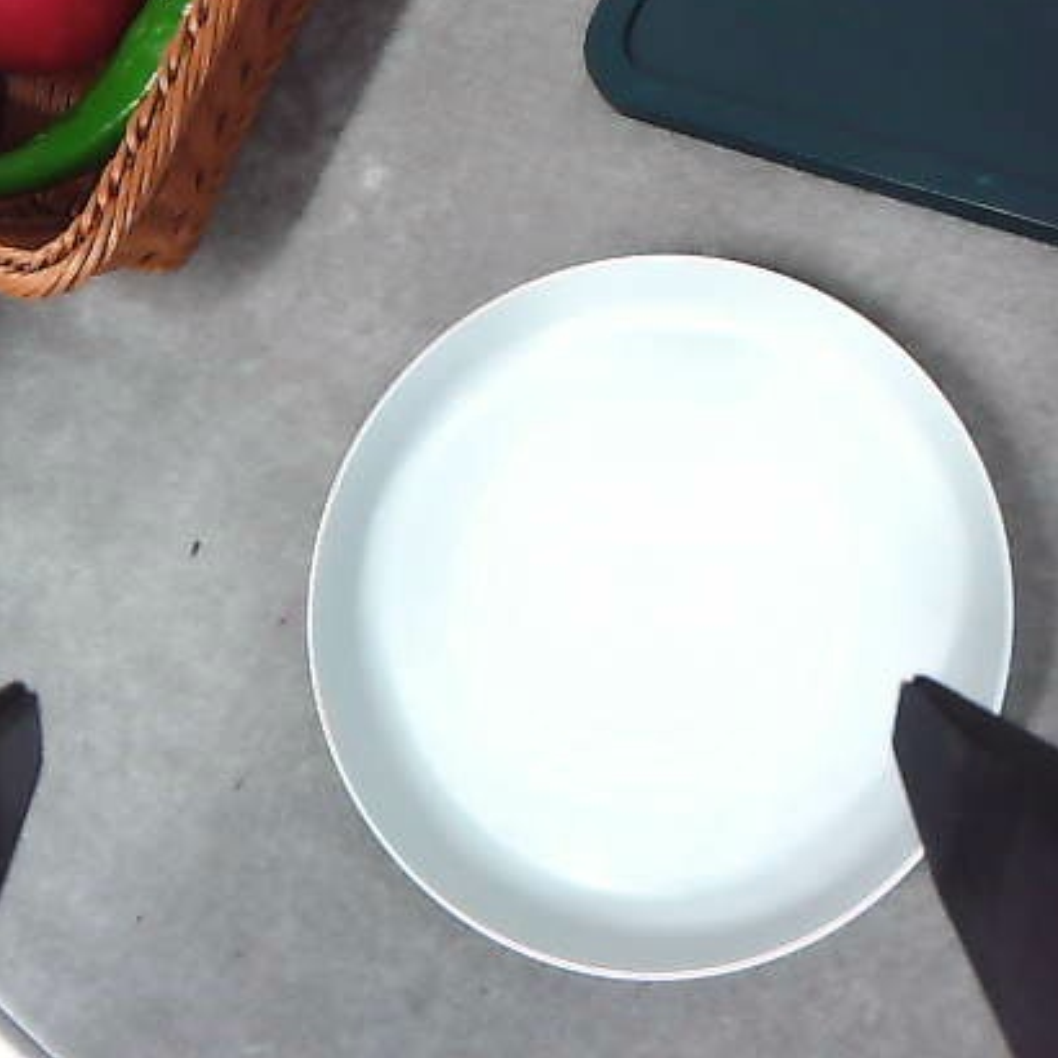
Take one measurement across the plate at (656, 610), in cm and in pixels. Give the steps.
True size ≈ 18.4 cm
Opposite edges: (483, 935), (827, 294)
Size in the image = sqrt((827 - 483)^2 + (935 - 294)^2) = 727 px
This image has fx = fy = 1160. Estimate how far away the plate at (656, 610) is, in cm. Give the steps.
Distance = focal length * true size / size in the image = 1160 * 18.4 / 727 = 29.4 cm
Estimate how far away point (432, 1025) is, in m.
0.31
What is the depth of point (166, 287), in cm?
41.6
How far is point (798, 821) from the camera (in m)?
0.28
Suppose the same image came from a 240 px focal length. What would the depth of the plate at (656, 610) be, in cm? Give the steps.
Distance = focal length * true size / size in the image = 240 * 18.4 / 727 = 6.1 cm
